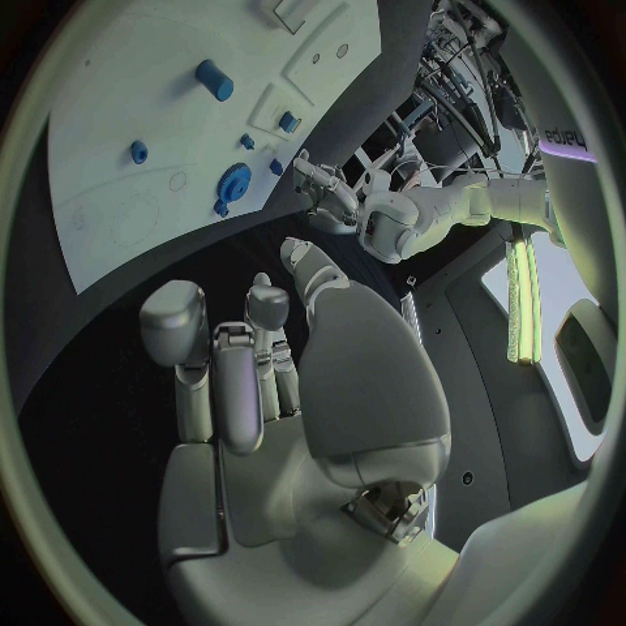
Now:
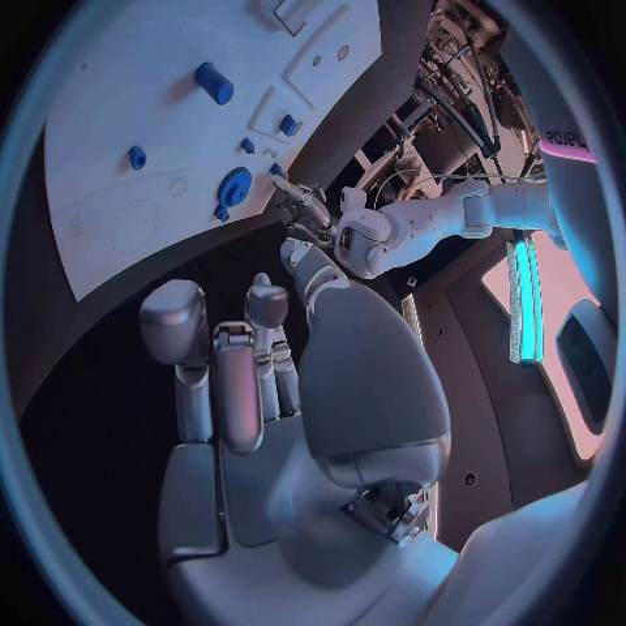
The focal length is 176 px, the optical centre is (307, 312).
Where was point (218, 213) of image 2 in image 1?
[218, 208]
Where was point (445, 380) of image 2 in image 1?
[443, 379]
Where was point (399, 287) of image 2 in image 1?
[399, 286]
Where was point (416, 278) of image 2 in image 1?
[416, 277]
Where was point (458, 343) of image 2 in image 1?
[457, 342]
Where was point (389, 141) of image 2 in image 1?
[389, 139]
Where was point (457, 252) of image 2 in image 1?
[457, 252]
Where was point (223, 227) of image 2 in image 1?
[223, 222]
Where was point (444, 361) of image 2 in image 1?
[442, 360]
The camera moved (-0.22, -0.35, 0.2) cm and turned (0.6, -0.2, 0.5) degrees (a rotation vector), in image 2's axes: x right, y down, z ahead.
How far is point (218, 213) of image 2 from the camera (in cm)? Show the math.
Match in image 1: (218, 208)
Lens distortion: too large to triangulate
Depth by eye ≈ 24.6 cm
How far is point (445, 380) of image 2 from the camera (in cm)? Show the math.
Match in image 1: (443, 379)
Lens distortion: too large to triangulate
Depth by eye ≈ 128.4 cm
